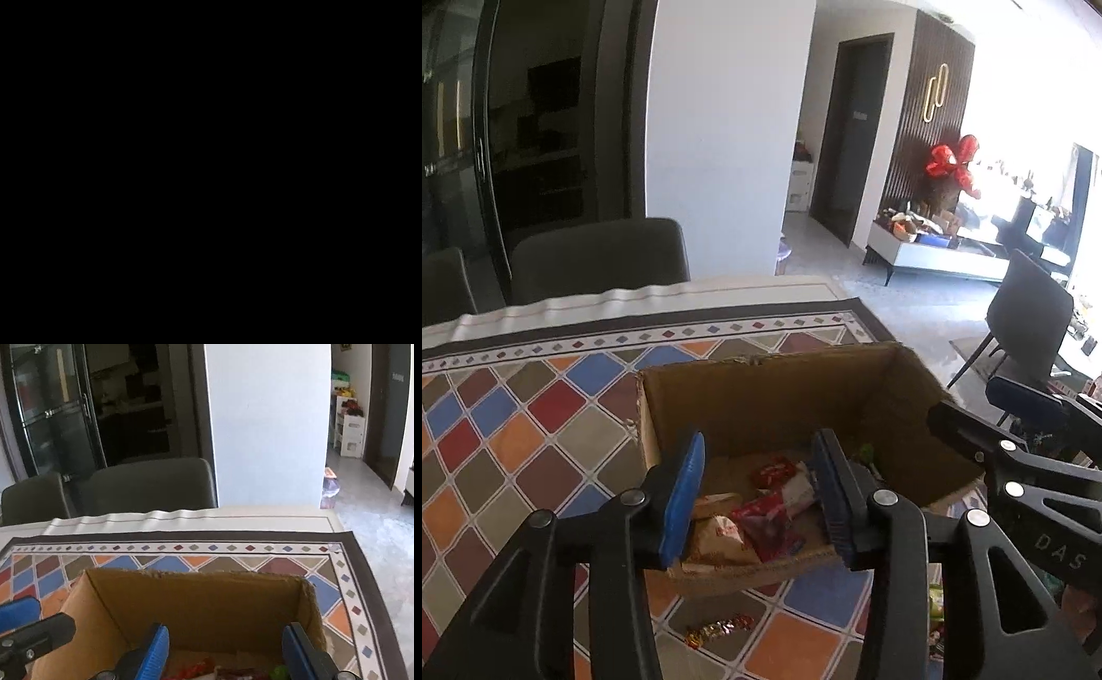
How far from the camera would you say the cardboard box @ (206, 605) is? [cm] Round it. Return JSON. Answer: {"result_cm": 24}
Ranking pixel (102, 397) and pixel (308, 390) by distance from the camera, which comes out farther? Return JSON. Answer: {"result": "pixel (102, 397)"}
Between pixel (105, 654) and pixel (135, 491), which is nearer the lens? Return JSON. Answer: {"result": "pixel (105, 654)"}
Pixel (217, 417) nearer to the lens than pixel (274, 518)? Return JSON. Answer: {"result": false}
Could you estimate how far pixel (117, 499) is from the camera? [cm] Round it. Return JSON. Answer: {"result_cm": 69}
Find the real distance, not the image one, between the cardboard box @ (206, 605) and pixel (102, 397). [cm] Round it. Return JSON. Answer: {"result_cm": 380}
